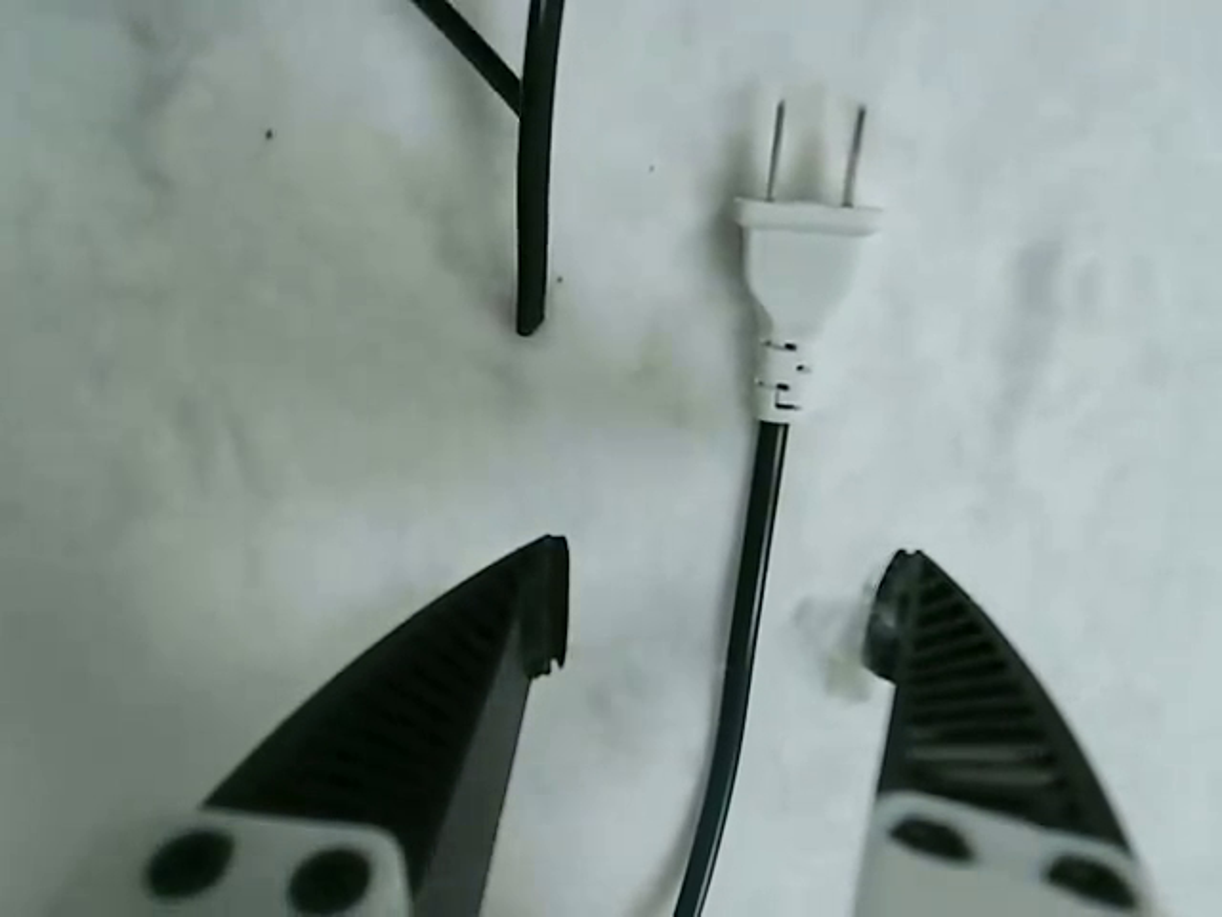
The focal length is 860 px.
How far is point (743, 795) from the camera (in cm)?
17.5
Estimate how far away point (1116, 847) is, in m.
0.08
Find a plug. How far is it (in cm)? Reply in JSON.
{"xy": [799, 243], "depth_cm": 15.2}
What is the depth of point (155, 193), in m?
0.15
